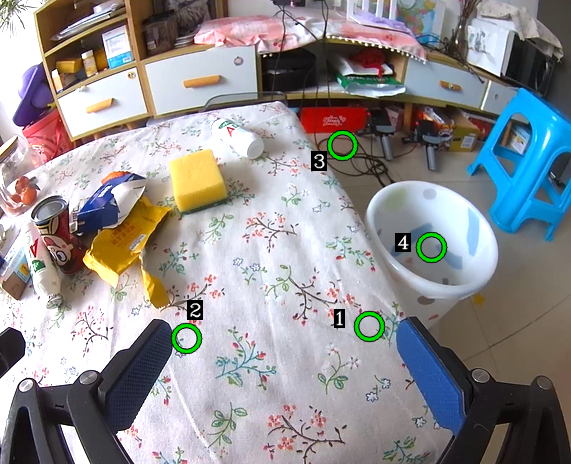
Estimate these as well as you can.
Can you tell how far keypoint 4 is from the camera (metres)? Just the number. 0.365
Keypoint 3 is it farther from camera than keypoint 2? yep
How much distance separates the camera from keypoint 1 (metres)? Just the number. 0.198
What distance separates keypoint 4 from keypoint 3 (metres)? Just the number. 0.643
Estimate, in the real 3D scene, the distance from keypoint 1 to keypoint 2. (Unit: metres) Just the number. 0.166
